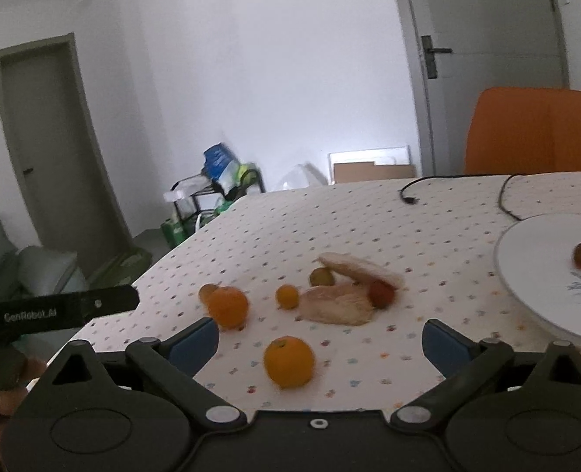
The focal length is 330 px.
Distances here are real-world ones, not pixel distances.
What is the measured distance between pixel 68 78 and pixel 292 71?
1932 millimetres

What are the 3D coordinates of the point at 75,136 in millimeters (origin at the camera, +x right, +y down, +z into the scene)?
(-1776, -810, 2168)

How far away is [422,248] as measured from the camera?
355 millimetres

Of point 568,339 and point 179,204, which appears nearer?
point 568,339

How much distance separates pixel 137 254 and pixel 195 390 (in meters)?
2.720

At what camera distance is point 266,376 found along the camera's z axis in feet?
0.811

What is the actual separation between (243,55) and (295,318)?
6.143ft

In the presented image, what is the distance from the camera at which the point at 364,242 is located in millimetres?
402

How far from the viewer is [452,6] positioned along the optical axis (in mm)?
1186

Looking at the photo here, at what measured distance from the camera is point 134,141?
2345mm

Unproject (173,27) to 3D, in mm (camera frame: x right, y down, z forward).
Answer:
(-827, -1413, 1793)

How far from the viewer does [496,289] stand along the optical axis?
259 millimetres

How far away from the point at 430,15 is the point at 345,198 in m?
1.395

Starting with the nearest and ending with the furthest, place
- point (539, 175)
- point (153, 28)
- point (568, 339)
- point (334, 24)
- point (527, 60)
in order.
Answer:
point (568, 339) → point (539, 175) → point (527, 60) → point (334, 24) → point (153, 28)

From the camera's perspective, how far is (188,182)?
6.866 feet

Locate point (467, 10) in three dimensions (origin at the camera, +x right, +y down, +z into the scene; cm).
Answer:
(84.7, -114.7, 116.3)

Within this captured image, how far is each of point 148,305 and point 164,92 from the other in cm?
213.1

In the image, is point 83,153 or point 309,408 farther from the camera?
point 83,153

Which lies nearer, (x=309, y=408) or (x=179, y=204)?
(x=309, y=408)

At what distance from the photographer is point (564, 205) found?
13.82 inches

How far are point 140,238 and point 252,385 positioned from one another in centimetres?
276.4

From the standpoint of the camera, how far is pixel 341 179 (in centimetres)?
181.6

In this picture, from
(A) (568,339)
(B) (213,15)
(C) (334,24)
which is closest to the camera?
(A) (568,339)
